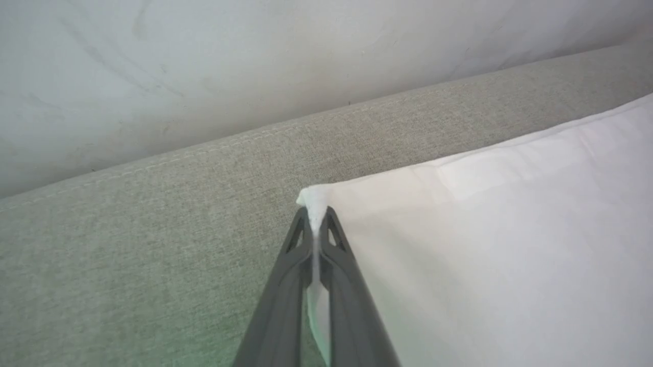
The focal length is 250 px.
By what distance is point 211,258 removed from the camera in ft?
0.363

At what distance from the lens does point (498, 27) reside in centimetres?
26.0

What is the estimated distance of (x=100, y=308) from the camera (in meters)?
0.099

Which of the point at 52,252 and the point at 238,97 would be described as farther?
the point at 238,97

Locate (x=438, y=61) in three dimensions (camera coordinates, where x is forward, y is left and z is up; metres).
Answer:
(0.287, -0.132, 0.133)

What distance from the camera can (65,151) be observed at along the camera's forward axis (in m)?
0.227

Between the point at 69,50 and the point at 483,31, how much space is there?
0.361m

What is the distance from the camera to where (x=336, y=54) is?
0.234 meters

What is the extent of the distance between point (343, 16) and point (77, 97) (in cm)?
22.1

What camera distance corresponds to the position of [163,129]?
0.807ft

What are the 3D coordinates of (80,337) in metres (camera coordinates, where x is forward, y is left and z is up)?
(0.094, 0.097, -0.064)

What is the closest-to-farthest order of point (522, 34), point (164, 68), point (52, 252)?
1. point (52, 252)
2. point (164, 68)
3. point (522, 34)

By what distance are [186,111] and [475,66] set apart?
1.137 ft

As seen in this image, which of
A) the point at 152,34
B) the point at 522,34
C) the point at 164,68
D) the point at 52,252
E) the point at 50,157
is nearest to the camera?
the point at 52,252

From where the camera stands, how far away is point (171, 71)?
0.198 metres

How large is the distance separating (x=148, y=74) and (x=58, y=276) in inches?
6.05

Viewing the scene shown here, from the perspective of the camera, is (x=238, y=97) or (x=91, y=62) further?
(x=238, y=97)

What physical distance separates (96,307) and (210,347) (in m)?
0.051

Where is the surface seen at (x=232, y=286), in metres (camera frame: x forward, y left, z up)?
(0.106, 0.039, -0.046)

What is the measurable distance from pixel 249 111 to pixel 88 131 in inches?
5.80

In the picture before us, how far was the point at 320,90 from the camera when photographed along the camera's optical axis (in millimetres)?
273

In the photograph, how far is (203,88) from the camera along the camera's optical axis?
0.735ft
